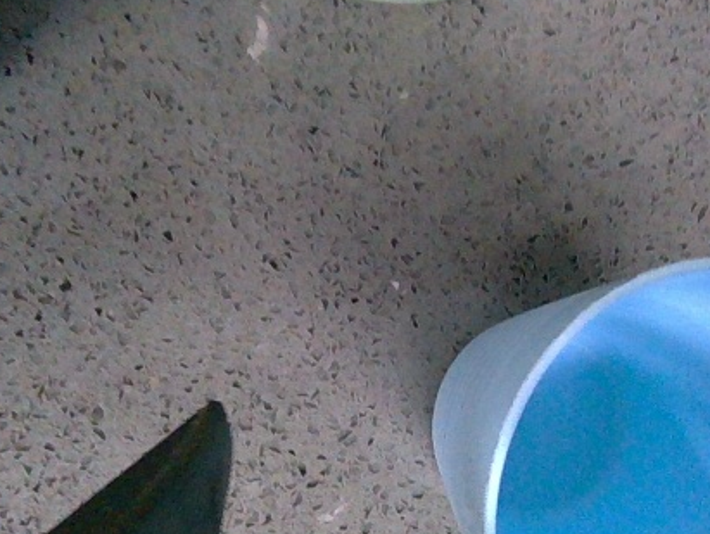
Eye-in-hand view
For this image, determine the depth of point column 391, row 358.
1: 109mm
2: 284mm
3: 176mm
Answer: 3: 176mm
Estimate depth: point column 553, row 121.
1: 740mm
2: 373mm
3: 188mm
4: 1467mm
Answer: 3: 188mm
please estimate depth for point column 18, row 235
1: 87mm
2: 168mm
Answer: 2: 168mm
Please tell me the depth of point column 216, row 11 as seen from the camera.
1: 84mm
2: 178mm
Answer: 2: 178mm
